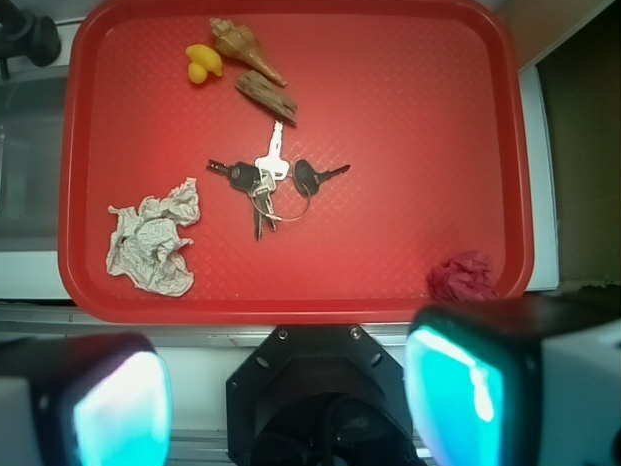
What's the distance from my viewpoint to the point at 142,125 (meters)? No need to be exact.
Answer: approximately 0.27m
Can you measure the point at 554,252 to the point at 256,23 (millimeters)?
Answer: approximately 344mm
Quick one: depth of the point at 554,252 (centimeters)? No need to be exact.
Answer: approximately 31cm
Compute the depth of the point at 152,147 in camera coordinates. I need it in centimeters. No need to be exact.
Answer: approximately 27cm
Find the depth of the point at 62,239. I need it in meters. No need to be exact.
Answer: approximately 0.24m
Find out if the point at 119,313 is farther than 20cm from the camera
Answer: yes
